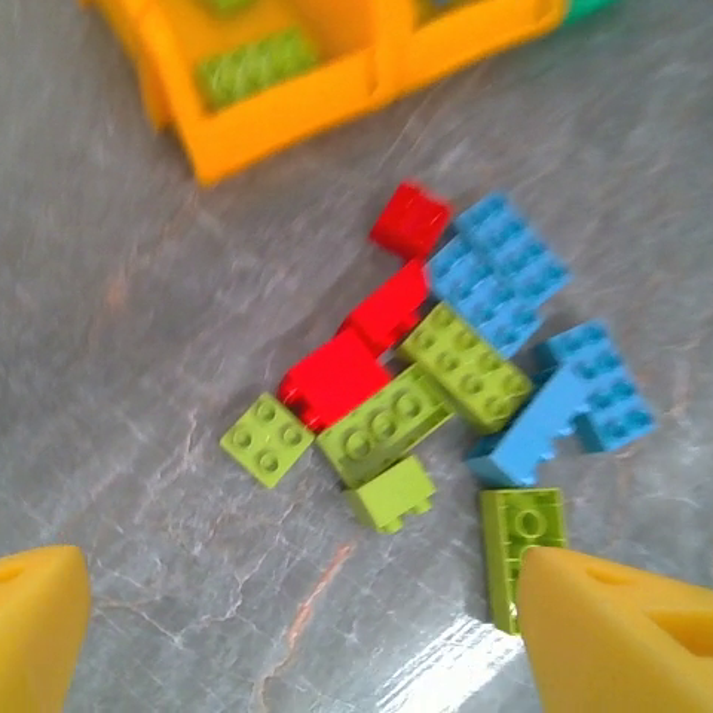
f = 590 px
[request] If a tag for the gripper must sit beside it facing the small lime brick @ 487,386, should it go on the gripper's left or right side?
[reply] right
[request] Tapping the lime green brick @ 266,438 on its right side as the camera sees it: will that move the lime green brick @ 266,438 away from the small lime brick @ 487,386?
[reply] yes
